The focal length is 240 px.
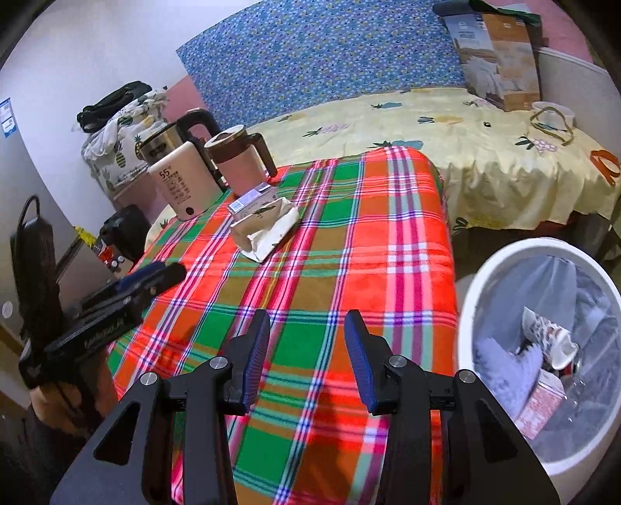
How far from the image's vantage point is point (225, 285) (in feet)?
0.976

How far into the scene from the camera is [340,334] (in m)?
0.200

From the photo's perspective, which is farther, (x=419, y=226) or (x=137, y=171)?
(x=137, y=171)

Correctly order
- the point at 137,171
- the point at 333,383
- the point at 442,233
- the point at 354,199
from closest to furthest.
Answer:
1. the point at 333,383
2. the point at 442,233
3. the point at 354,199
4. the point at 137,171

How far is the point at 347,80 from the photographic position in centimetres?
108.5

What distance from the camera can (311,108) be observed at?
3.951 feet

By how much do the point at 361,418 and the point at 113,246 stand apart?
4.550 ft

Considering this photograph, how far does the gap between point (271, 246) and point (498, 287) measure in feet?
0.922

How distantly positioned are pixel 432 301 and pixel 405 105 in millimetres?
1096

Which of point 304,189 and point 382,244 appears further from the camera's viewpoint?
point 304,189

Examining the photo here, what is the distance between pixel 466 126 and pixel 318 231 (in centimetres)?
70.8

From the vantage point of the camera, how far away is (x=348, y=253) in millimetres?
263

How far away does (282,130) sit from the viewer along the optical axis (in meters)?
1.078

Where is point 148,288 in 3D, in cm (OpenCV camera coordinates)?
(-12.0, 2.4, 15.6)

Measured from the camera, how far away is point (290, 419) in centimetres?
15.9

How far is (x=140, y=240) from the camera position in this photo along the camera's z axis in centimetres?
103.4

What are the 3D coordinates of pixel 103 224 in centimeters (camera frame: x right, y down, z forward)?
(-120.3, -20.1, 105.9)

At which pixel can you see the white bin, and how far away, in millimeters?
(505, 264), 182 millimeters
